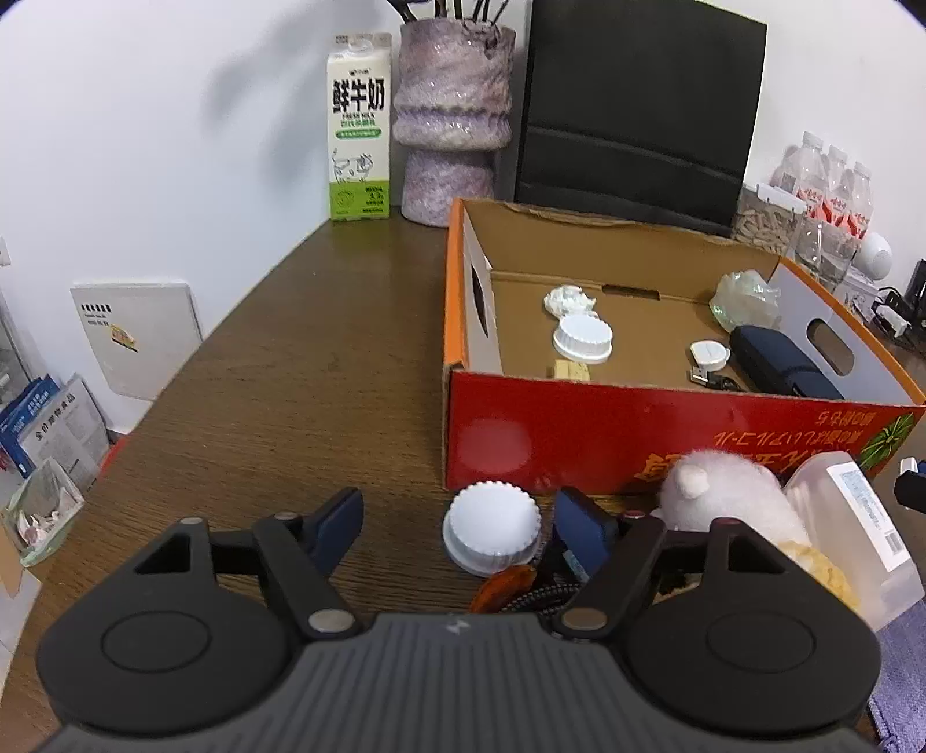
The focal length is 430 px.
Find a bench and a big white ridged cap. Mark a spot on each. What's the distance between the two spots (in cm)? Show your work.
Bench: pixel (278, 393), depth ≈ 24.4 cm
Big white ridged cap: pixel (491, 536), depth ≈ 16.1 cm
Offset across the image ≈ 13.2 cm
Depth offset = 24.4 − 16.1 = 8.3 cm
Total distance = √(offset across the image² + depth offset²) = √(13.2² + 8.3²) = 15.6 cm
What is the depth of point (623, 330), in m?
0.32
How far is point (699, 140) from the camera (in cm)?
36.1
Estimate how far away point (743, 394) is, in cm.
14.9
